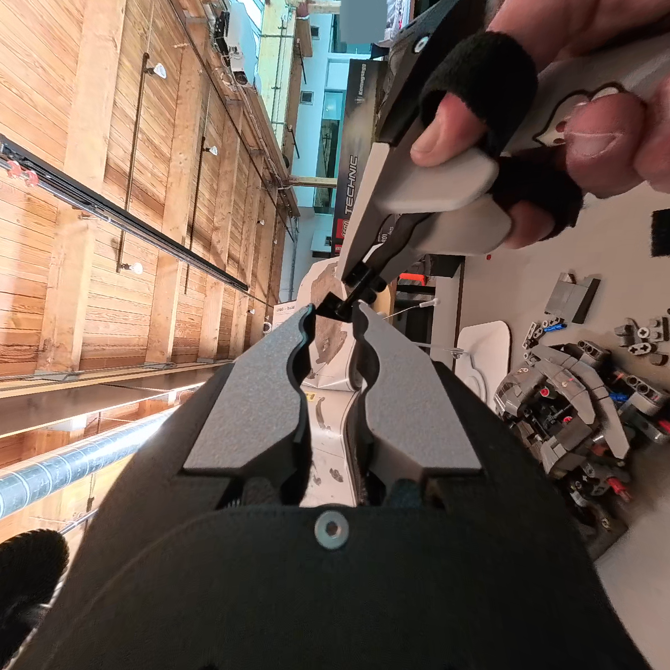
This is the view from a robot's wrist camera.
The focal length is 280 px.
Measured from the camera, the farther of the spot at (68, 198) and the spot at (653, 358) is the spot at (68, 198).
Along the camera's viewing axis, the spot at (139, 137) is 3.1 m out.
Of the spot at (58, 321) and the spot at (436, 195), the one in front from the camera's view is the spot at (436, 195).
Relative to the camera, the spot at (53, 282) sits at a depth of 2.3 m.
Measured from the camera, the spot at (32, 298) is 2.2 m away.
